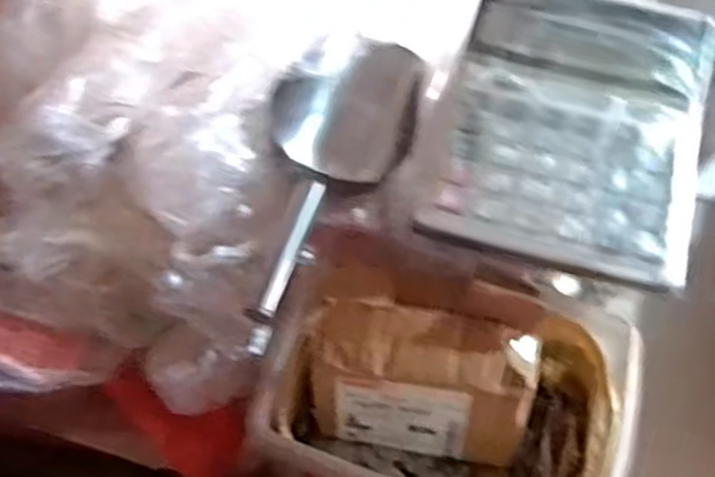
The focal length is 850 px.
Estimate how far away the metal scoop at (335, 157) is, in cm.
54.1
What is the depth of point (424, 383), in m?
0.461
